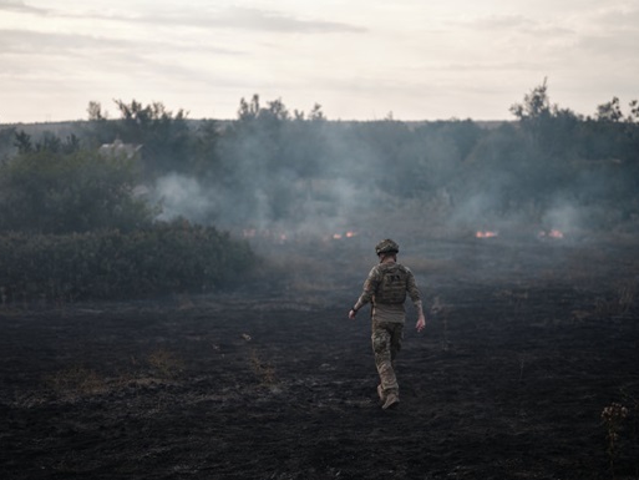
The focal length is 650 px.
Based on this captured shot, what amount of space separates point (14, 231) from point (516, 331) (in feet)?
49.8

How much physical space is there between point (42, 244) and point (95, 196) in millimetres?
3838

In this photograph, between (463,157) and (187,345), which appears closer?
(187,345)

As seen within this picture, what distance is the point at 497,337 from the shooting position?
12587 mm

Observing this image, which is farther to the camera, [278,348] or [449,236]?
[449,236]

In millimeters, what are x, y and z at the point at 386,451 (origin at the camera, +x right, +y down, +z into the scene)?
(700, 2206, 6800)

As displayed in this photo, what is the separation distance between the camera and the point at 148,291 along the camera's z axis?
17.7 metres

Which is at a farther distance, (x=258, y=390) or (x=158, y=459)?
(x=258, y=390)

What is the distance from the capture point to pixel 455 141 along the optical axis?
47.2m

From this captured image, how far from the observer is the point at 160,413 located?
8.25m

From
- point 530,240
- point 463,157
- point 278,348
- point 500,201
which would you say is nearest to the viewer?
point 278,348

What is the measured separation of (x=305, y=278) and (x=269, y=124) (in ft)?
74.0

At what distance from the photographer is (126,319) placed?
1461 centimetres

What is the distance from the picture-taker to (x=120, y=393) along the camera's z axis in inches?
358

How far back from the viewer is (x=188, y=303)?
1644cm

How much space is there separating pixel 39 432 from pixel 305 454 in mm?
3199

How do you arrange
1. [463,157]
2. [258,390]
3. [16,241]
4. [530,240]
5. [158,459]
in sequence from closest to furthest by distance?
1. [158,459]
2. [258,390]
3. [16,241]
4. [530,240]
5. [463,157]

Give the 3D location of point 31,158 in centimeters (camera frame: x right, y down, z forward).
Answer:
(-937, -264, 2121)

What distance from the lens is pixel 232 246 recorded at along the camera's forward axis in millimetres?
20503

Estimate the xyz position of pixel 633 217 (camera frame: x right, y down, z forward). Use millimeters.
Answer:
(15484, -1106, 32262)

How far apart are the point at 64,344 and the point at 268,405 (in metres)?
5.36

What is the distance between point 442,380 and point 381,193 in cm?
3323

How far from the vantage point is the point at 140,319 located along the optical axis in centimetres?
1465
